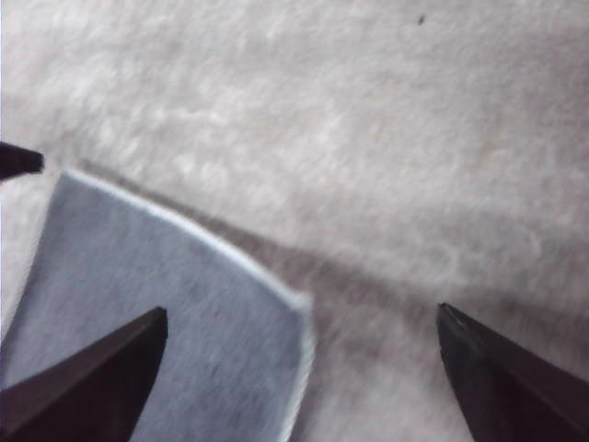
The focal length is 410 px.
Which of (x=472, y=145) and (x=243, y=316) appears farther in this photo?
(x=243, y=316)

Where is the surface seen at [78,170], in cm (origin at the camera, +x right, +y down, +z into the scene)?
(-15.8, -3.5, 29.6)

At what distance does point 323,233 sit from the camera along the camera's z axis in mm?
170

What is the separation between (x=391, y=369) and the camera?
0.141 meters

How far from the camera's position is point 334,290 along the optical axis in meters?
0.160

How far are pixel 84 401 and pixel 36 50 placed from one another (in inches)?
17.53

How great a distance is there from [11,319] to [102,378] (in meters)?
0.258

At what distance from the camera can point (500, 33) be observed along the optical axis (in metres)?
0.152

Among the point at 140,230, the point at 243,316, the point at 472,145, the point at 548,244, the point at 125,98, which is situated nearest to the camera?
the point at 548,244

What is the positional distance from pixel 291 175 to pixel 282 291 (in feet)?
0.171

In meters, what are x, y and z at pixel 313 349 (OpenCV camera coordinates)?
(0.004, 0.049, 0.158)

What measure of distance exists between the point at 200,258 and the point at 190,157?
0.199ft

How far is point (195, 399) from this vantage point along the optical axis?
183mm

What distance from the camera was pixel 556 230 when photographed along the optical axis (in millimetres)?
125

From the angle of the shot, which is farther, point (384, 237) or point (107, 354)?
point (384, 237)

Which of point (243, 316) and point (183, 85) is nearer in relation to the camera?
point (243, 316)

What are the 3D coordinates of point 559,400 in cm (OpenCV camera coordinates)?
(4.6, 3.3, 7.5)

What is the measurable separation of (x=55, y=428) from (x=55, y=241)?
0.240 metres

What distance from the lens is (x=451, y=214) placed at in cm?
14.4

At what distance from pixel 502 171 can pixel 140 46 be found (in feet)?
0.863

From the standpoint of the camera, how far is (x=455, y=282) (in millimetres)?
137

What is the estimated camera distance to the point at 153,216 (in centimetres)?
23.4

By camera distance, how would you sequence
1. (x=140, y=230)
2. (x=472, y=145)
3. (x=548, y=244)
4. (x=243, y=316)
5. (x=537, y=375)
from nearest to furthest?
(x=537, y=375) → (x=548, y=244) → (x=472, y=145) → (x=243, y=316) → (x=140, y=230)
